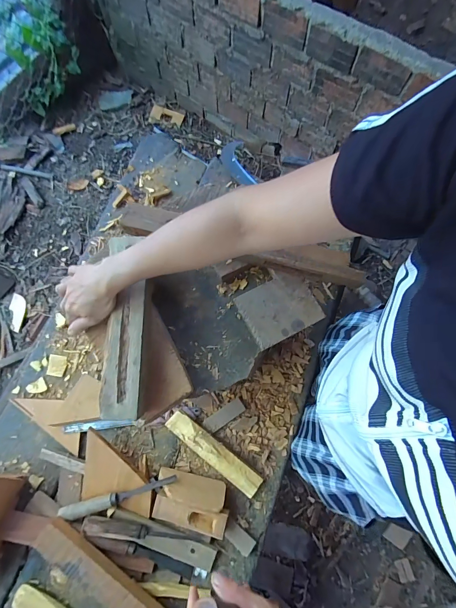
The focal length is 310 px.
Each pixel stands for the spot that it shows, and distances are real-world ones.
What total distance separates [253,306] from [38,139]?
172.4 cm

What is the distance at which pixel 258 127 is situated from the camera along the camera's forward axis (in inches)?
56.72

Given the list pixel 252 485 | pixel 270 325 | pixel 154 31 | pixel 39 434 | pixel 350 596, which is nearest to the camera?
pixel 270 325

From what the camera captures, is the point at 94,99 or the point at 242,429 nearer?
the point at 242,429

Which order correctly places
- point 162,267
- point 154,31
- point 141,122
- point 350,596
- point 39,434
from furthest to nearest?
point 141,122, point 154,31, point 350,596, point 39,434, point 162,267

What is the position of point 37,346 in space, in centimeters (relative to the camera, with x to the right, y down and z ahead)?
(-47.7, 10.6, 77.2)

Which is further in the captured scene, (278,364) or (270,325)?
(278,364)

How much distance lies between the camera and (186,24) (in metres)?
1.257

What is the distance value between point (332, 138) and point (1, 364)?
1.649 meters

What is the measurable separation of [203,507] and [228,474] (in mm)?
76

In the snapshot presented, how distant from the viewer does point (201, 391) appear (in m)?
0.538

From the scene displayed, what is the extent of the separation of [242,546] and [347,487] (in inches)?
13.30

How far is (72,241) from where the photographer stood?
1452 mm

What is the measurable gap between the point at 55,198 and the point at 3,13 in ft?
2.383

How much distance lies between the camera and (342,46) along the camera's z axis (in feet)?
3.065

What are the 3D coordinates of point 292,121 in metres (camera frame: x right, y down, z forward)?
(0.270, -0.768, 1.300)

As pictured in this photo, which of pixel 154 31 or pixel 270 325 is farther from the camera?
pixel 154 31

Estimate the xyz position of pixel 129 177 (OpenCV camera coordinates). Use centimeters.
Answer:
(-28.8, -36.9, 90.2)

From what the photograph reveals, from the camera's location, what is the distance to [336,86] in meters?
1.061

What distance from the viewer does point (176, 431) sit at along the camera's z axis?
2.237ft

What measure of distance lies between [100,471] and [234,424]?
29.3 centimetres

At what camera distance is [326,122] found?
1193 mm

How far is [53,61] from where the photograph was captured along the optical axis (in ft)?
4.858
